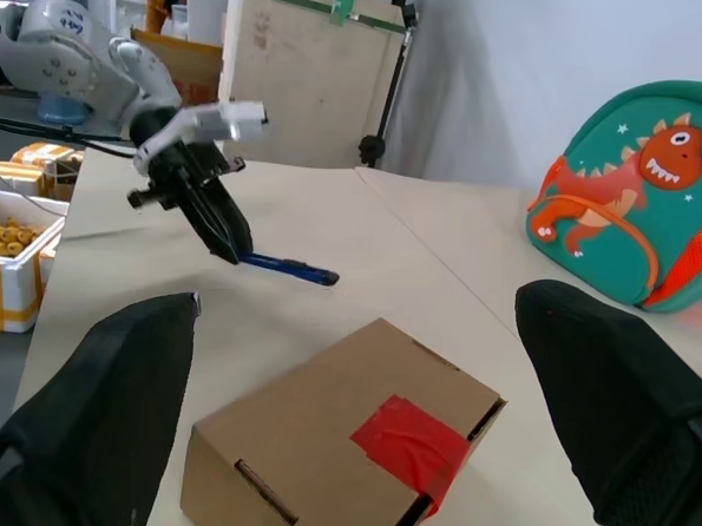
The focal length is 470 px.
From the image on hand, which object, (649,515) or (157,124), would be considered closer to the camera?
(649,515)

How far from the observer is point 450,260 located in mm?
555

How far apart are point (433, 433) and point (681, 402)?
178mm

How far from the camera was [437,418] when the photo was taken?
0.778 feet

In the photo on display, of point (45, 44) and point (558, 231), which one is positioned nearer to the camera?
point (45, 44)

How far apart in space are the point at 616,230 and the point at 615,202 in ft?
0.135

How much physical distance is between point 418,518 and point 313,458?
5.0 cm

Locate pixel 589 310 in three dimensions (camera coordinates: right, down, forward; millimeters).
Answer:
(41, 8, 80)

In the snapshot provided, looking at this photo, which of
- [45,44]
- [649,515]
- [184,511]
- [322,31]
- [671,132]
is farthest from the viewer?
[322,31]

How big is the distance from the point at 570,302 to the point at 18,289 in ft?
4.267

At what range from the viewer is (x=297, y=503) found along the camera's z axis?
0.584 ft

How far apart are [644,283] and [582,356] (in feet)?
1.856

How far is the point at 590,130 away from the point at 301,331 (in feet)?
1.759

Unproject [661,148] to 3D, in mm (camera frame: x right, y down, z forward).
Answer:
(385, -143, 580)

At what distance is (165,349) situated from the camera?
0.082m

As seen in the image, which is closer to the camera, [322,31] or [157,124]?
[157,124]

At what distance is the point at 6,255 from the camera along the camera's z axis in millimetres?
1148

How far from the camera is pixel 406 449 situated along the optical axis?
21.4 cm

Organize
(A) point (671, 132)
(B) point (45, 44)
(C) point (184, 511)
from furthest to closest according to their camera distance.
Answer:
1. (A) point (671, 132)
2. (B) point (45, 44)
3. (C) point (184, 511)

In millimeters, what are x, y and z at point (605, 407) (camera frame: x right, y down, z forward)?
(39, 22, 70)

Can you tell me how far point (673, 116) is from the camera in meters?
0.583

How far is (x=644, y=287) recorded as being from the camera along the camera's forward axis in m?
0.550

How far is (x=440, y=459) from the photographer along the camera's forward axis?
21.2cm
